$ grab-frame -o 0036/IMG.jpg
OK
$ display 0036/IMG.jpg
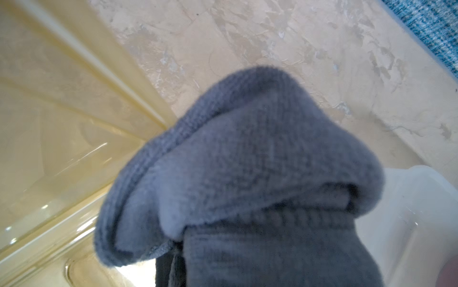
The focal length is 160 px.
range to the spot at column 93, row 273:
5.7in
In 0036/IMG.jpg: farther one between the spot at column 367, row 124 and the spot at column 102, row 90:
the spot at column 367, row 124
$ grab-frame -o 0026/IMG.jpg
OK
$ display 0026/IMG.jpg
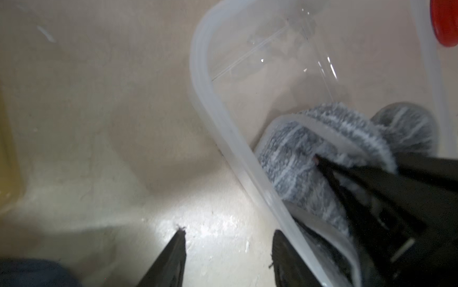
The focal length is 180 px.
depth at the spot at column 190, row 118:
4.9in
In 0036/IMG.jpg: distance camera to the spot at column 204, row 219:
1.8in
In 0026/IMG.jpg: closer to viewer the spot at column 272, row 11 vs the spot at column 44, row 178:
the spot at column 44, row 178
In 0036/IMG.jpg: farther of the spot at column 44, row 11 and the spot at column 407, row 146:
the spot at column 407, row 146
